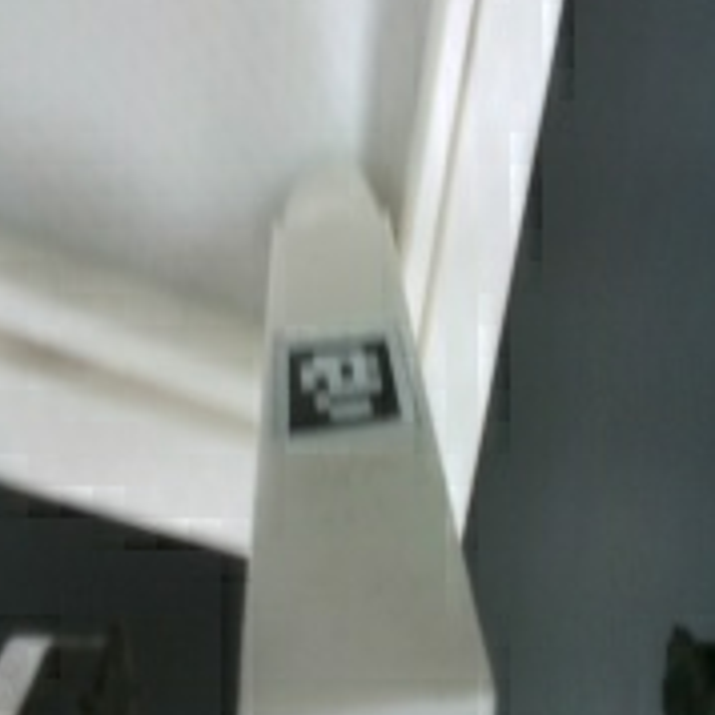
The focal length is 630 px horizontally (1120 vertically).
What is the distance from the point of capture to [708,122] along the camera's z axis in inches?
8.02

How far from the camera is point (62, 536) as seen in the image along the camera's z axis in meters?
0.22

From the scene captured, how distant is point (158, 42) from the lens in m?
0.19

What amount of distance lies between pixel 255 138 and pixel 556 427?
0.388ft

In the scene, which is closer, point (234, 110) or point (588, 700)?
point (234, 110)

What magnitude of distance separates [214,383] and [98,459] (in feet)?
0.12

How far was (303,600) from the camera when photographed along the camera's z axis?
8.4 cm

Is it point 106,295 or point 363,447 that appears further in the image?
point 106,295

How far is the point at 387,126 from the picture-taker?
0.20 m

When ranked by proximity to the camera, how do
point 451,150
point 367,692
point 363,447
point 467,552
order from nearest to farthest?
1. point 367,692
2. point 363,447
3. point 451,150
4. point 467,552

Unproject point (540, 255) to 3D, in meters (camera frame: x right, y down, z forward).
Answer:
(0.061, -0.019, 0.210)

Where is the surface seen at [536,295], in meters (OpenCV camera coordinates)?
(0.060, -0.012, 0.213)

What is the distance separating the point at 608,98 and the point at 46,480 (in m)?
0.18

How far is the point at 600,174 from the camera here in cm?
20.6

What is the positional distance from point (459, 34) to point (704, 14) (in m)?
0.08

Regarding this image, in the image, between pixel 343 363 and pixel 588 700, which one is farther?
pixel 588 700

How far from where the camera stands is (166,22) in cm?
18.7

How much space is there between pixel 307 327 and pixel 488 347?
0.241 feet

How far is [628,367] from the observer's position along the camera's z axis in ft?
0.73

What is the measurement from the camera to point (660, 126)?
20.3cm

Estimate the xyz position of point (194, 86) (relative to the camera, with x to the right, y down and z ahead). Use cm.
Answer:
(-4.9, -4.6, 19.1)

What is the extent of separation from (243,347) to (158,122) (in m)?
0.05

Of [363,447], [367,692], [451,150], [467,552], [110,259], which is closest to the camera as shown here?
[367,692]
